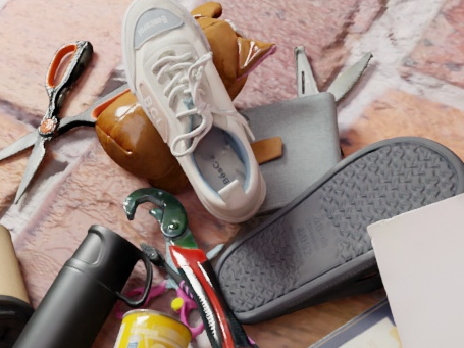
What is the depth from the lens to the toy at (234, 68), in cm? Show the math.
Edges: (137, 178), (272, 44)
True size across the line of sight ≈ 20.0 cm
Size in pixels = √((272 - 137)² + (178 - 44)²) = 190 px
Focal length ≈ 940 px
Depth = focal length × true size / size in pixels = 940 × 20.0 / 190 = 98.9 cm
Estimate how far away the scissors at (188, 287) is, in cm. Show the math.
Edges: (168, 237), (229, 344)
True size across the line of sight ≈ 12.4 cm
Size in pixels = √((229 - 168)² + (344 - 237)²) = 123 px
Depth = focal length × true size / size in pixels = 940 × 12.4 / 123 = 94.8 cm
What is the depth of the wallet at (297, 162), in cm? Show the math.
Edges: (264, 105), (281, 208)
True size across the line of sight ≈ 10.6 cm
Size in pixels = √((281 - 264)² + (208 - 105)²) = 104 px
Depth = focal length × true size / size in pixels = 940 × 10.6 / 104 = 95.8 cm
